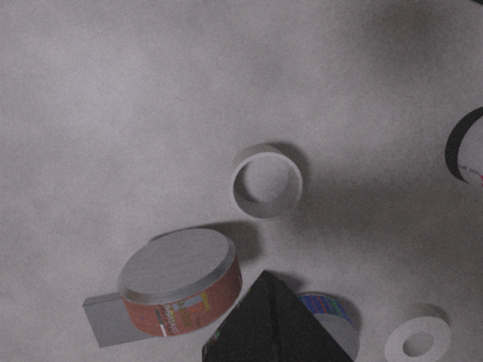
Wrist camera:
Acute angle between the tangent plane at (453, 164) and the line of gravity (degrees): 0 deg
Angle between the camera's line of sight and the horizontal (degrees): 70 deg
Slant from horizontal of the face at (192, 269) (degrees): 90 deg
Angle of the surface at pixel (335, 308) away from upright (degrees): 1 deg
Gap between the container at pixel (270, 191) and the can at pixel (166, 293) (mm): 21 millimetres
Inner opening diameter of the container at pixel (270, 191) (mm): 48 millimetres
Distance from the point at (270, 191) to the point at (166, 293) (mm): 113 millimetres
